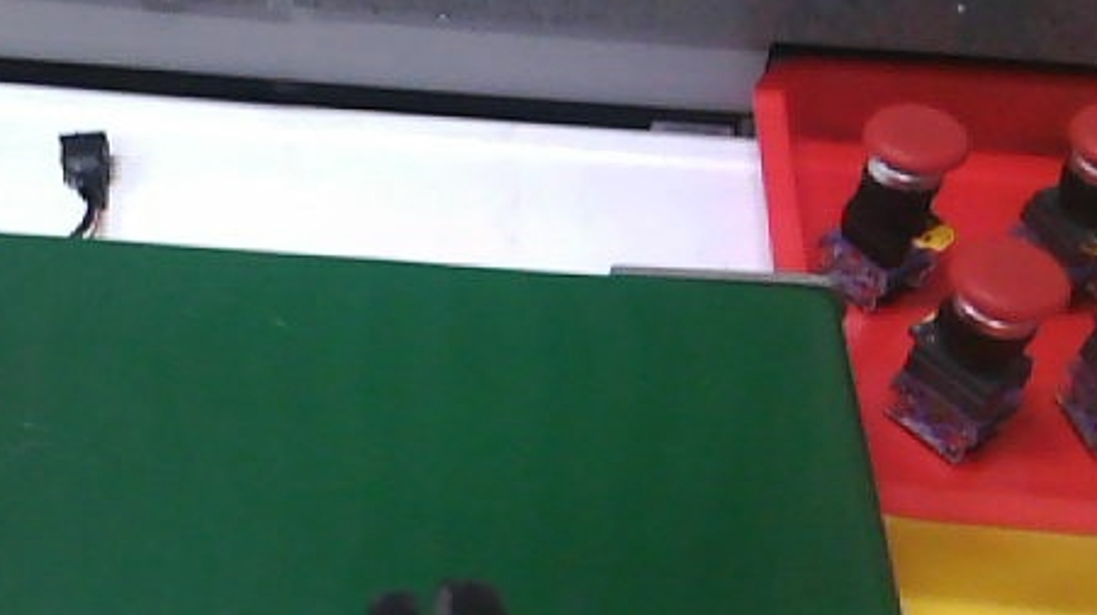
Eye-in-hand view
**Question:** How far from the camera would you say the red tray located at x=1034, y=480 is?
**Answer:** 16.8 in

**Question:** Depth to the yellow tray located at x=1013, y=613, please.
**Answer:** 15.5 in

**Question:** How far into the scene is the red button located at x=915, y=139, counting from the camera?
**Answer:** 17.2 in

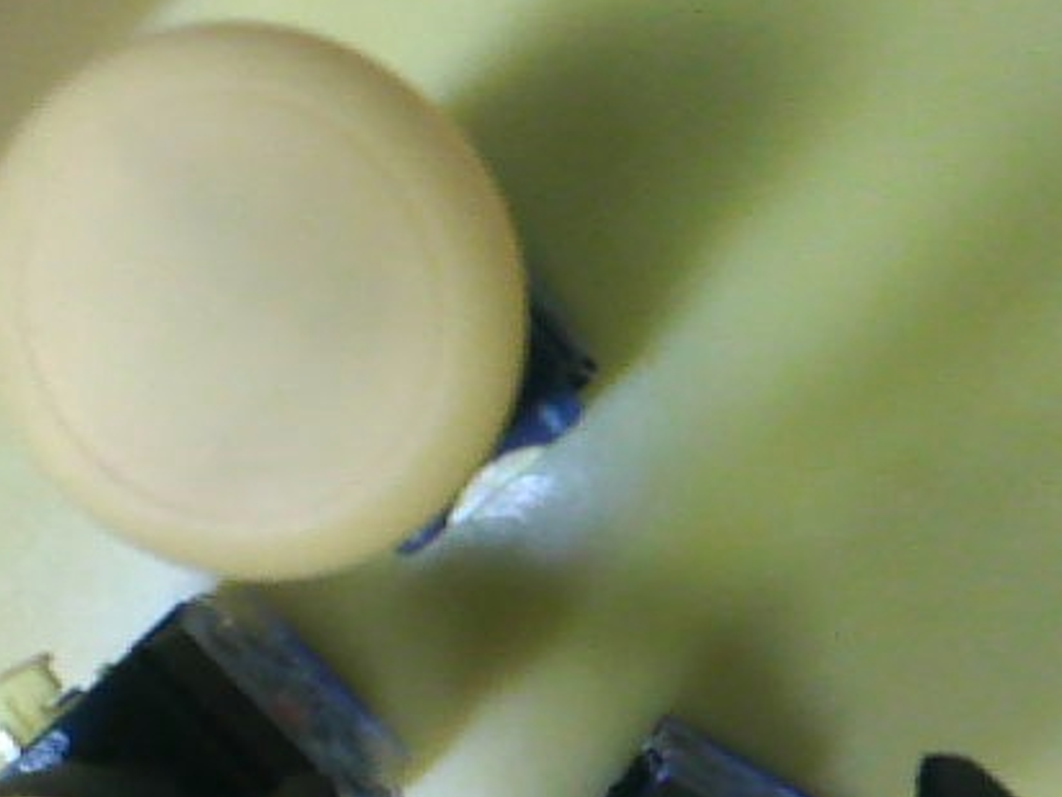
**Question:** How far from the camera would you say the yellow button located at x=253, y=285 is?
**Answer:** 3.6 in

